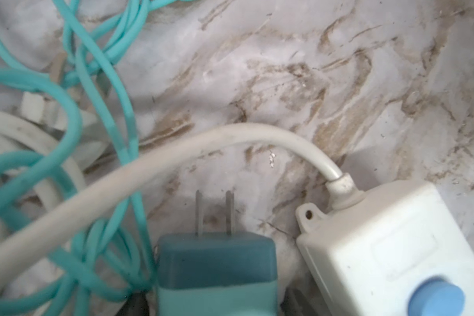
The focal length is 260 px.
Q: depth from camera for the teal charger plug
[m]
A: 0.08 meters
